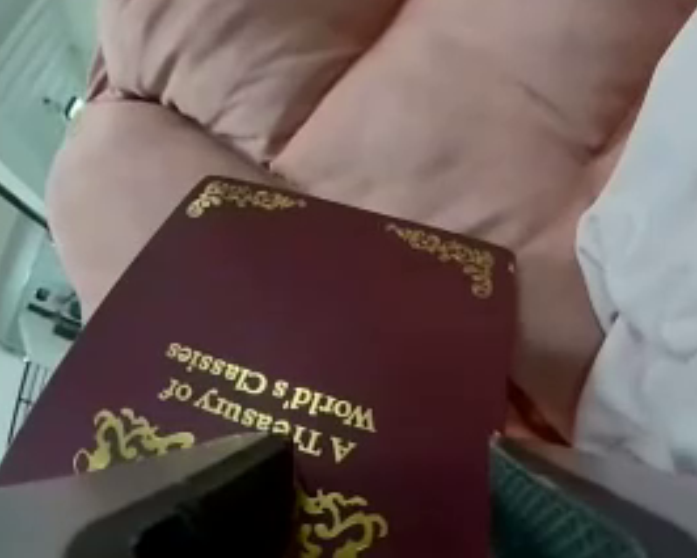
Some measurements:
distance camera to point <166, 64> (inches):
9.4
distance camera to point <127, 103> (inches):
11.0
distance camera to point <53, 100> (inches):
126.3
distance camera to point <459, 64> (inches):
7.1
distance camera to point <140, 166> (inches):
9.9
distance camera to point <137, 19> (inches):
8.8
